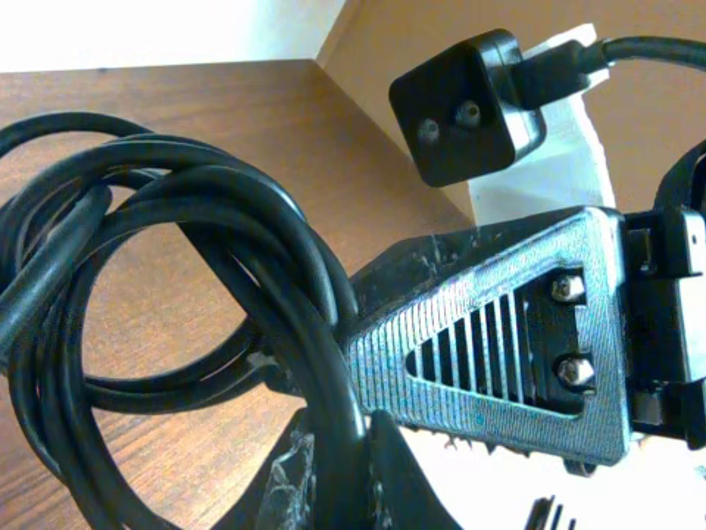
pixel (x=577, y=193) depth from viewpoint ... 15.8 centimetres
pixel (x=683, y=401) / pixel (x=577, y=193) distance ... 7.0 centimetres
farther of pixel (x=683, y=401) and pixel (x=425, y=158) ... Pixel (x=425, y=158)
